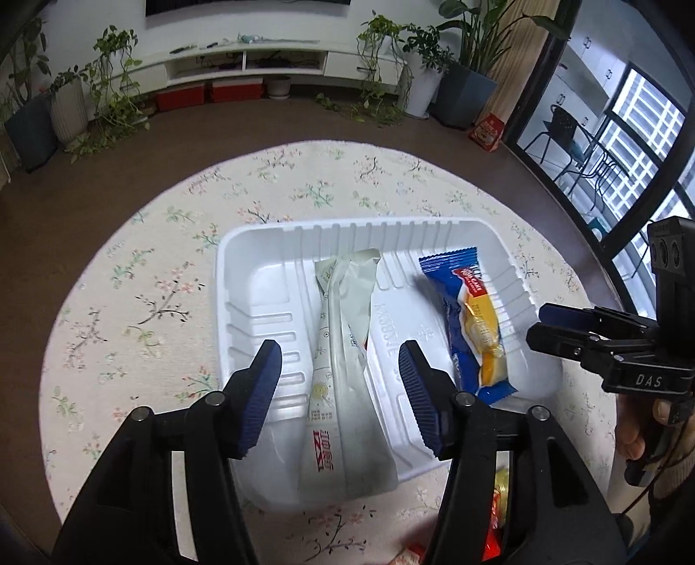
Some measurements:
- Please tell me whether the pale white snack packet @ [343, 348] or the blue cake packet @ [469, 326] is farther from the camera.
- the blue cake packet
- Of the point at [204, 336] and the white tray @ [261, 244], which lies nearer to the camera?
- the point at [204, 336]
- Guess how far the point at [224, 101] is from the lens. Measure in millimeters.
- 1381 mm
- Is the floral cloth @ [130, 304] at less than 400 mm from the camera?
- yes
- depth of the point at [486, 258]
Measure in millimeters.
- 264 mm
- Tell me how far into the scene the point at [349, 239] sits, measured from the camera. Measure in millimeters.
- 226 mm
- Work out which of the point at [444, 279] and the point at [155, 168] is closer to the camera.
- the point at [444, 279]
